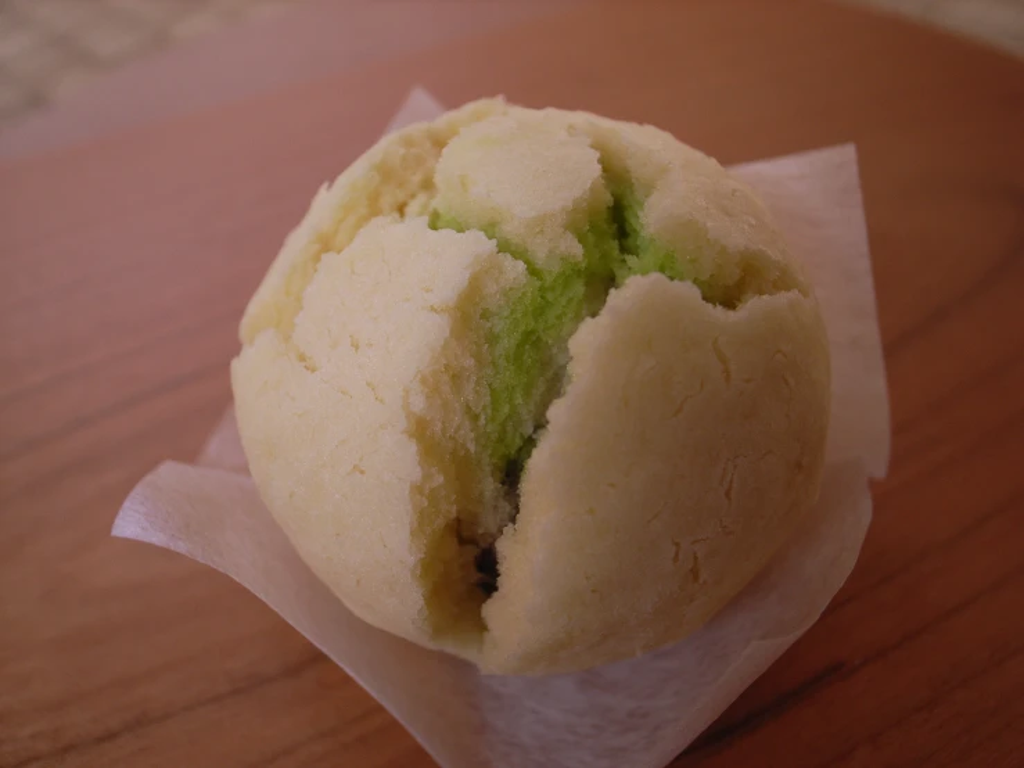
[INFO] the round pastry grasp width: 0.065 meters
